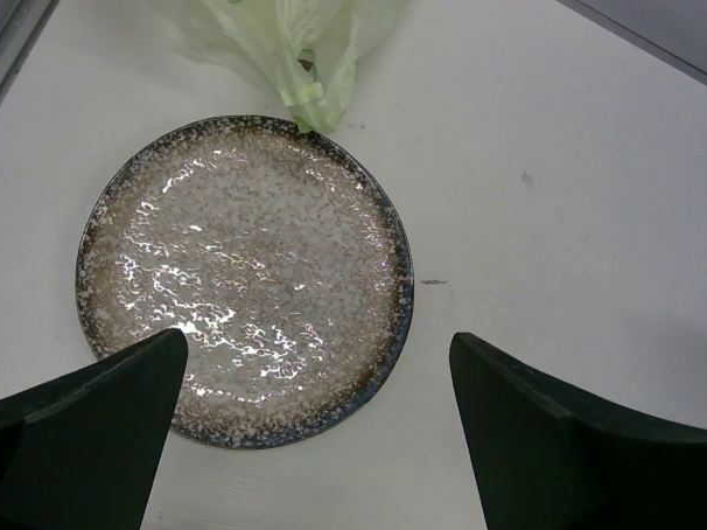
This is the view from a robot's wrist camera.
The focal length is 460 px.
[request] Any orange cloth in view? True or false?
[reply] False
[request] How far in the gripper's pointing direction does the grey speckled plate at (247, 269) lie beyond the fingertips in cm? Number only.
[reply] 17.4
